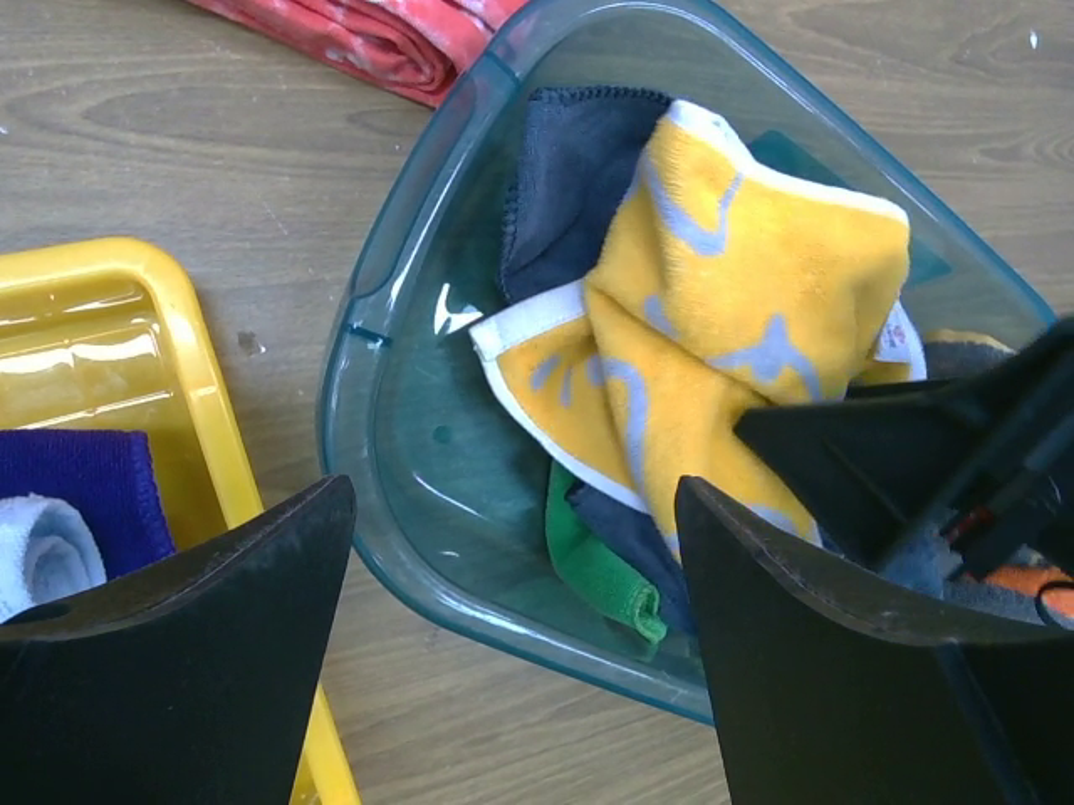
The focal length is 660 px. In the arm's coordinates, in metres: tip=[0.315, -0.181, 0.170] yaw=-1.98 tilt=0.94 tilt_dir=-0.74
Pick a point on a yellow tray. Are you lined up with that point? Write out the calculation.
Yellow tray: at (106, 347)
Spot straight below the gripper: (387, 453)
Gap right in the image ≈ -0.105 m
Gap up in the image ≈ 0.043 m
Image right, in the arm's axes = (cos(yaw), sin(yaw)) = (cos(-1.98), sin(-1.98)) = (-0.398, -0.917)
Image up, in the arm's axes = (-sin(yaw), cos(yaw)) = (0.917, -0.398)
Move = gap right × image right + gap up × image up = -0.105 × (-0.398, -0.917) + 0.043 × (0.917, -0.398) = (0.081, 0.079) m
New position = tip + move = (0.315, -0.181) + (0.081, 0.079) = (0.396, -0.102) m
Distance to move = √(0.081² + 0.079²) = 0.113 m
Lined up (within 0.02 m)? 0.113 ≥ 0.02, so no
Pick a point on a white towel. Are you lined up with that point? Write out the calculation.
White towel: at (51, 557)
Spot straight below the gripper: (387, 453)
Gap right in the image ≈ -0.106 m
Gap up in the image ≈ -0.021 m
Image right, in the arm's axes = (cos(yaw), sin(yaw)) = (cos(-1.98), sin(-1.98)) = (-0.398, -0.917)
Image up, in the arm's axes = (-sin(yaw), cos(yaw)) = (0.917, -0.398)
Move = gap right × image right + gap up × image up = -0.106 × (-0.398, -0.917) + (-0.021) × (0.917, -0.398) = (0.023, 0.106) m
New position = tip + move = (0.315, -0.181) + (0.023, 0.106) = (0.338, -0.075) m
Distance to move = √(0.023² + 0.106²) = 0.108 m
Lined up (within 0.02 m)? 0.108 ≥ 0.02, so no
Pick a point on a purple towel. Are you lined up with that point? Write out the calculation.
Purple towel: at (98, 470)
Spot straight below the gripper: (387, 453)
Gap right in the image ≈ -0.098 m
Gap up in the image ≈ 0.001 m
Image right, in the arm's axes = (cos(yaw), sin(yaw)) = (cos(-1.98), sin(-1.98)) = (-0.398, -0.917)
Image up, in the arm's axes = (-sin(yaw), cos(yaw)) = (0.917, -0.398)
Move = gap right × image right + gap up × image up = -0.098 × (-0.398, -0.917) + 0.001 × (0.917, -0.398) = (0.040, 0.089) m
New position = tip + move = (0.315, -0.181) + (0.040, 0.089) = (0.355, -0.092) m
Distance to move = √(0.040² + 0.089²) = 0.098 m
Lined up (within 0.02 m)? 0.098 ≥ 0.02, so no
